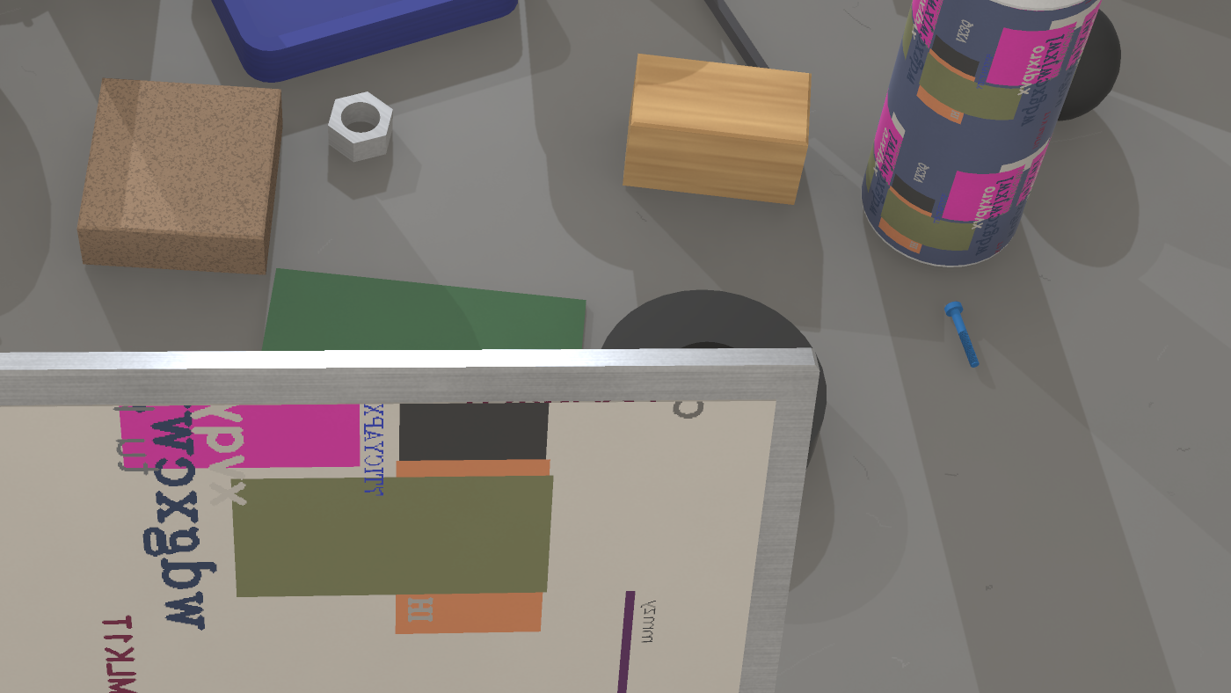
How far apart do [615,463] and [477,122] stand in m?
0.286

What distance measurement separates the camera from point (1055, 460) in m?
0.758

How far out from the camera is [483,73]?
825 mm

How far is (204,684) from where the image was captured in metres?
0.581

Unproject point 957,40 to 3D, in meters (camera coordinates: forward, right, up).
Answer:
(0.707, 0.099, 0.089)

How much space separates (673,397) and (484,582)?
0.068 meters

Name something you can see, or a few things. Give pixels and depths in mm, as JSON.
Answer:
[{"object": "box", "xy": [181, 177], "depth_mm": 765}, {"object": "bolt", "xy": [962, 331], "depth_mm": 777}]

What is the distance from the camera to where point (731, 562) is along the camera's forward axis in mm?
571

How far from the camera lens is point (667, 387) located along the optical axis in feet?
1.763

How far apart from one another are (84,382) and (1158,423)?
0.377m

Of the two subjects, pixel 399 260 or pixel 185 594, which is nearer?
pixel 185 594

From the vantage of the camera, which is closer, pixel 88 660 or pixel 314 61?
pixel 88 660

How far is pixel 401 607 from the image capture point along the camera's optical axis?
57.1 cm

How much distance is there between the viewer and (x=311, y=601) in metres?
0.568

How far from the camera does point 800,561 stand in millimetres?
731

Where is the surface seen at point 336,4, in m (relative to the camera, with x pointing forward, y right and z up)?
(0.832, -0.095, 0.117)

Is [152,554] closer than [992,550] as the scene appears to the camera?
Yes

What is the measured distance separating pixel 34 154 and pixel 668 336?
217mm
